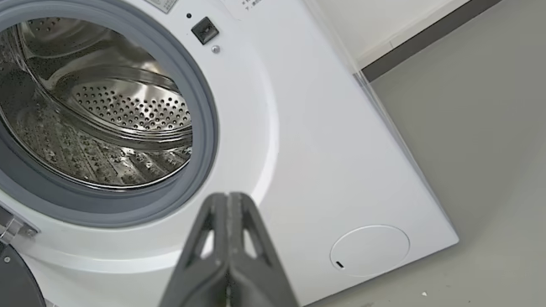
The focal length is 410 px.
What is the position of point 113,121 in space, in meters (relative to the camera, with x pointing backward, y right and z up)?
(-0.912, -0.363, 0.074)

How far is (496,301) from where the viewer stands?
0.576m

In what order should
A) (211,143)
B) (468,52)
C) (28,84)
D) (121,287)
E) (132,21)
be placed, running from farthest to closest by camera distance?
(468,52) > (28,84) > (121,287) > (211,143) > (132,21)

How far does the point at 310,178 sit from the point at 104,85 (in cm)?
55.9

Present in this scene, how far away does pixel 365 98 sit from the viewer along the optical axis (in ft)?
1.593

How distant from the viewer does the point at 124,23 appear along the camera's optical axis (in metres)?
0.433

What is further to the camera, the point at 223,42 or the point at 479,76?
the point at 479,76

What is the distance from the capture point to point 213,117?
508mm

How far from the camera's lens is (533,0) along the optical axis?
97.4cm

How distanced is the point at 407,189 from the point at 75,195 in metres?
0.485

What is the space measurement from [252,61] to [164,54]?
0.098 m

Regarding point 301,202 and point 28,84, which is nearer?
point 301,202

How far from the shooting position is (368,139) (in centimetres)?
51.3

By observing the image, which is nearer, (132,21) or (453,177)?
(132,21)

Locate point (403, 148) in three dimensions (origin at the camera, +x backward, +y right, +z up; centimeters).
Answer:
(-53.6, 15.8, 0.5)

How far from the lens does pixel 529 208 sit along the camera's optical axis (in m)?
0.644

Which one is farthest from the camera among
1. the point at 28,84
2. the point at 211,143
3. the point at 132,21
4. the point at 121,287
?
the point at 28,84

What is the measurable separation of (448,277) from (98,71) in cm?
75.7

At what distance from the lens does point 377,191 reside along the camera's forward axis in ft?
1.844

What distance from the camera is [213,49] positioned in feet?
1.493

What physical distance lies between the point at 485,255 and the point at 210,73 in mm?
474

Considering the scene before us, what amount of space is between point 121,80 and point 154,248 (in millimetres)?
418

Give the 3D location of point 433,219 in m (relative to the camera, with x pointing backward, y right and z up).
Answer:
(-0.600, 0.219, -0.093)
